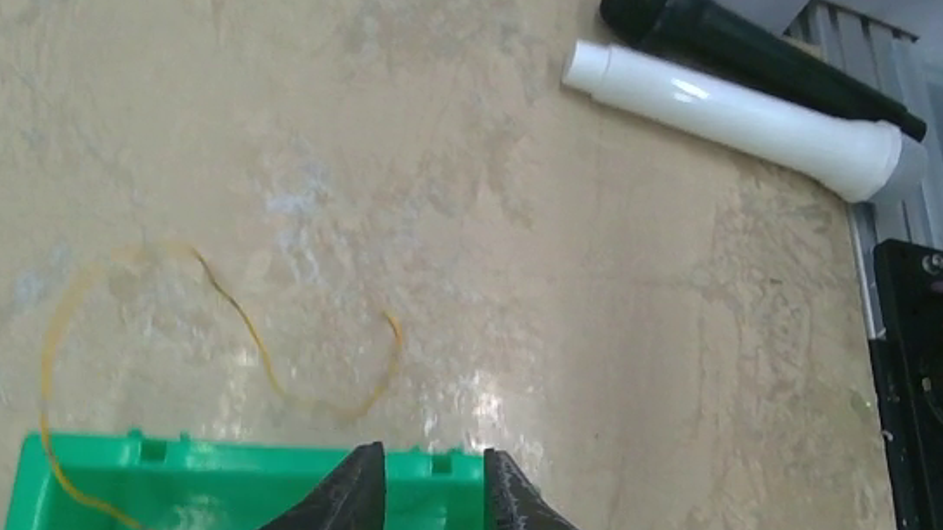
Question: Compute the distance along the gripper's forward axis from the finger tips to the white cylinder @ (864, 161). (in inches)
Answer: 10.7

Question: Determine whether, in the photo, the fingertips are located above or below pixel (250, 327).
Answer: below

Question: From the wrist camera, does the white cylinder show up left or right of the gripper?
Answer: right

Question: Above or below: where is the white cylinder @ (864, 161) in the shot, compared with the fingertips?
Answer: above

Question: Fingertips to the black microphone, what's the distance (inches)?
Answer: 14.0

